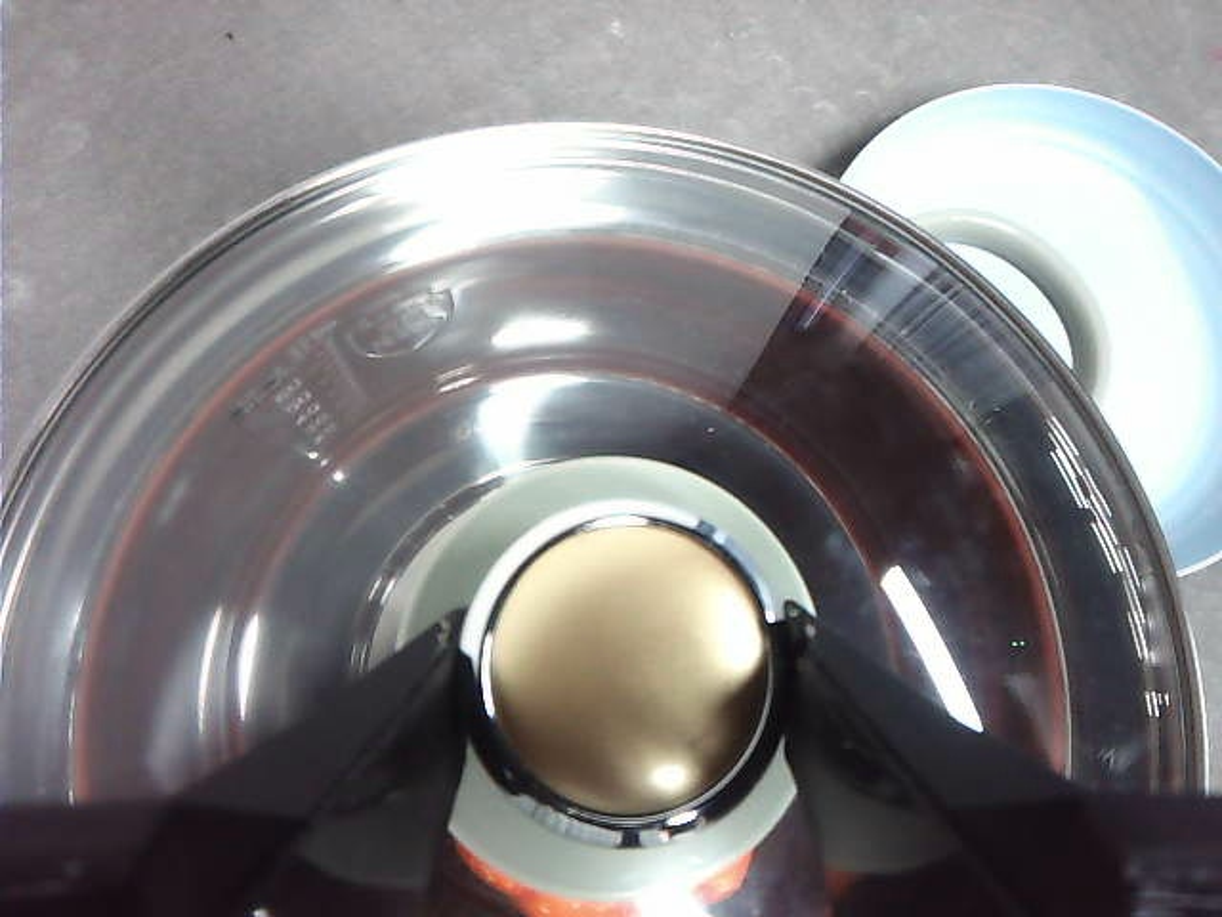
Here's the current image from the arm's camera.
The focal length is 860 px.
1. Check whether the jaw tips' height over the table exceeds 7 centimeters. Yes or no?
yes
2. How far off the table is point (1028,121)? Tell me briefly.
Relative to the table, the height of point (1028,121) is 1.9 centimeters.
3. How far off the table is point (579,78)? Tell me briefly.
Point (579,78) is 0.0 centimeters above the table.
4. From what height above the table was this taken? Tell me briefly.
The camera is 31.1 centimeters above the table.
